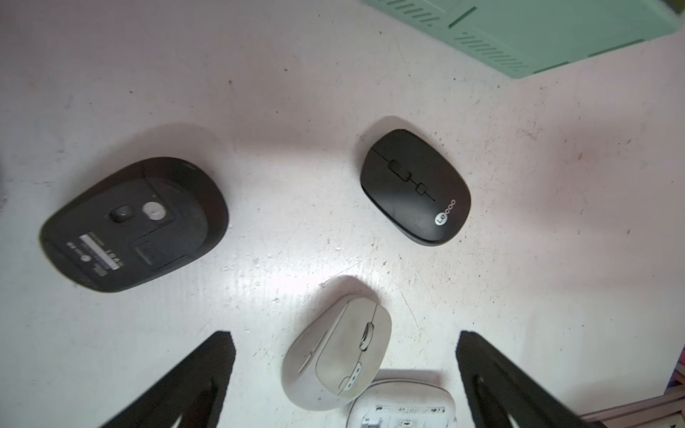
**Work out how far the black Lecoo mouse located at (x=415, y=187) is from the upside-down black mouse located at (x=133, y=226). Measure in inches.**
6.7

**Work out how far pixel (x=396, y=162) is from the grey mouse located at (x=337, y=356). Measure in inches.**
5.4

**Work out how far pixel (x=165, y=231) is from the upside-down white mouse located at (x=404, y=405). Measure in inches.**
9.1

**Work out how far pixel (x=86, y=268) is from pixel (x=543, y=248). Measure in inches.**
14.4

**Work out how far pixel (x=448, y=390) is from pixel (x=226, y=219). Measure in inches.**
11.1

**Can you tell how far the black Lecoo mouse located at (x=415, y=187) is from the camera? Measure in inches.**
6.6

